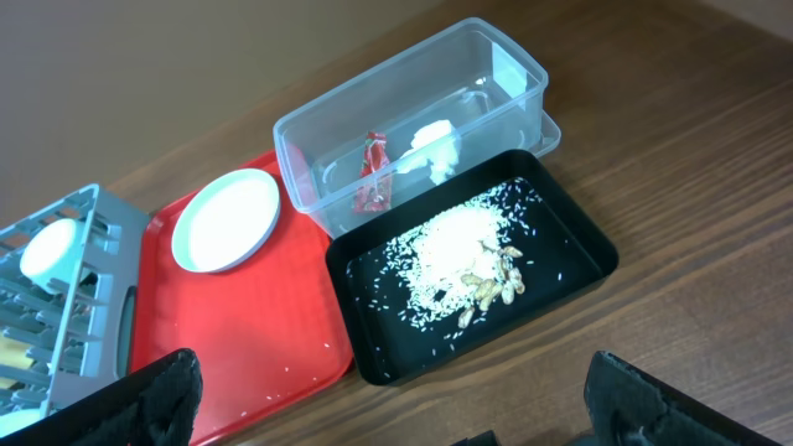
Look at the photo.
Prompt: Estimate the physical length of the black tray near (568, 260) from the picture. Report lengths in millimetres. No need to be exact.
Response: about 270 millimetres

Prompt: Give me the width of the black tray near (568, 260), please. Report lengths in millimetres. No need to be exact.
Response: about 182 millimetres

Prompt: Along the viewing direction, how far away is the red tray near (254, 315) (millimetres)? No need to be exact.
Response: about 505 millimetres

